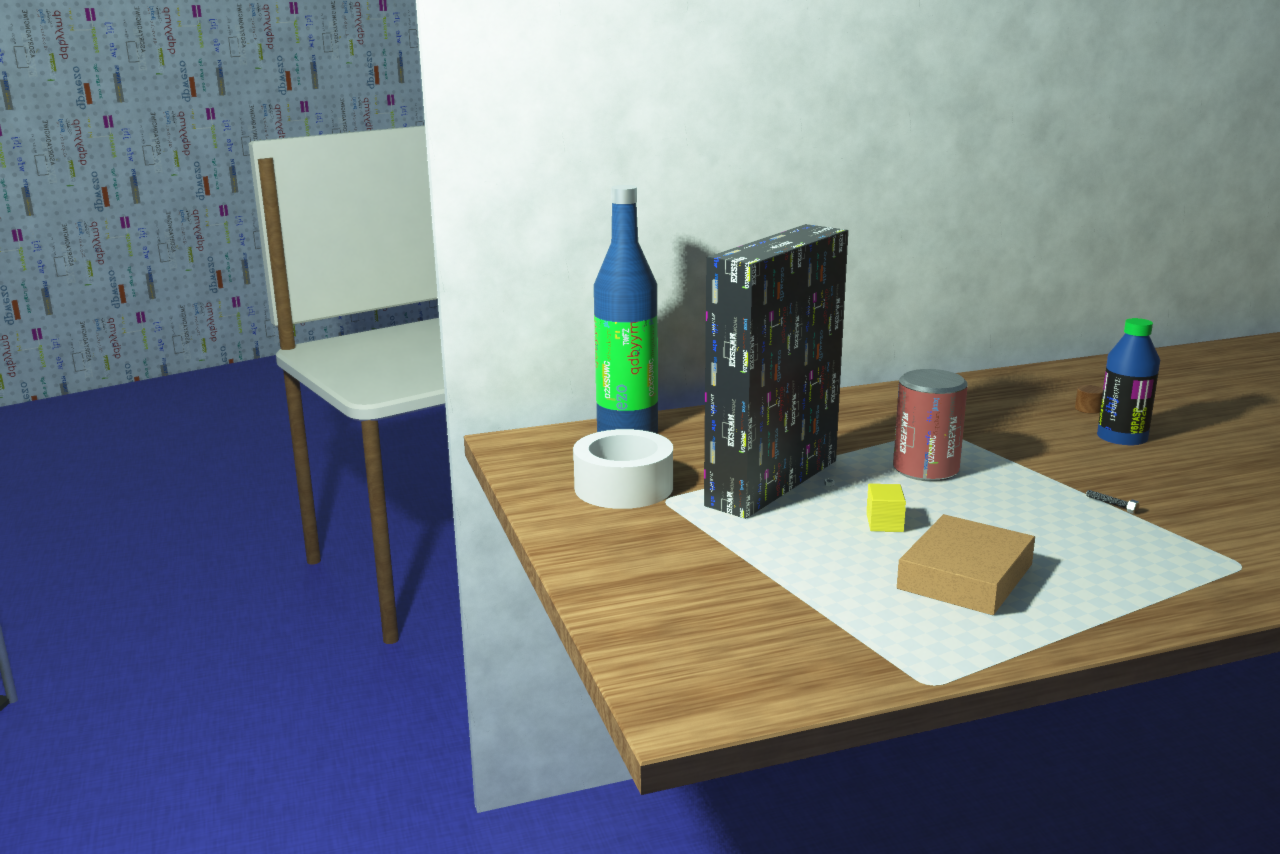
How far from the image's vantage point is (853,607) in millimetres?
1080

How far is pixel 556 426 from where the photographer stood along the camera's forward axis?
1.51m

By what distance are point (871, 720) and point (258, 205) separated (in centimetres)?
167.0

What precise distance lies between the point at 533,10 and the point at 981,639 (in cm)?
85.5

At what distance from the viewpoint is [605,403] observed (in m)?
1.45

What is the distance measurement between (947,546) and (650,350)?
460 millimetres

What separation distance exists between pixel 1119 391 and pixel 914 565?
48.2 centimetres

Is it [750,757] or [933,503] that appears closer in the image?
[750,757]

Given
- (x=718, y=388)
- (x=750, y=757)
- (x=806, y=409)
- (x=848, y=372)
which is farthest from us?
(x=848, y=372)

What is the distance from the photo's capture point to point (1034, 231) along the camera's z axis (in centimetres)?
170.0

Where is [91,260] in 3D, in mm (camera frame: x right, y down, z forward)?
(-1546, -469, 3383)

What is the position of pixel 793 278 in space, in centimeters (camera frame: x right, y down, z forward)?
(15.6, -15.1, 122.2)

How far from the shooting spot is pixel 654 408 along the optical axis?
1.46 m

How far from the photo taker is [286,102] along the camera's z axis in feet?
11.71

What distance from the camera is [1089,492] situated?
1.28 metres

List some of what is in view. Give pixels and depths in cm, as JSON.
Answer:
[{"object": "box", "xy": [772, 365], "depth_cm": 122.6}]

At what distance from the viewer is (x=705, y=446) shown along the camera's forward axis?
125.5 cm

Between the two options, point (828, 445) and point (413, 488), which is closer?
point (828, 445)
